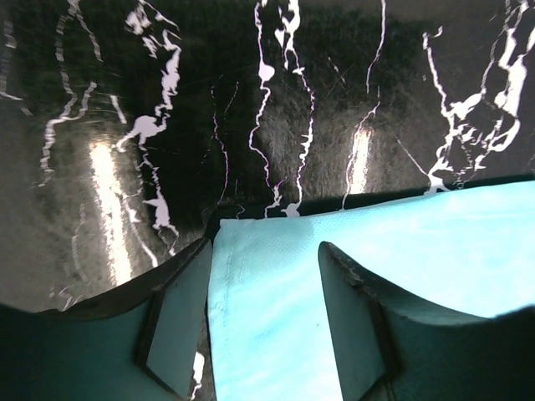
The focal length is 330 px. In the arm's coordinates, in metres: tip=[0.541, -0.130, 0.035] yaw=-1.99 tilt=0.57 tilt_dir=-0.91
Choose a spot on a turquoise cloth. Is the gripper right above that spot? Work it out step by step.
Turquoise cloth: at (457, 248)
Where the gripper would land: (256, 233)
Error right in the picture ≈ 0.137 m
Error up in the picture ≈ -0.030 m
Picture right, in the arm's axes = (cos(yaw), sin(yaw)) = (cos(-1.99), sin(-1.99)) = (-0.407, -0.913)
Picture up, in the arm's axes = (-sin(yaw), cos(yaw)) = (0.913, -0.407)
Move = error right · picture right + error up · picture up = 0.137 · (-0.407, -0.913) + (-0.030) · (0.913, -0.407) = (-0.083, -0.113) m
Goal = tip + move = (0.541, -0.130) + (-0.083, -0.113) = (0.458, -0.243) m
Distance to move = √((-0.083)² + (-0.113)²) = 0.140 m
Lined up (within 0.02 m)? 0.140 ≥ 0.02, so no
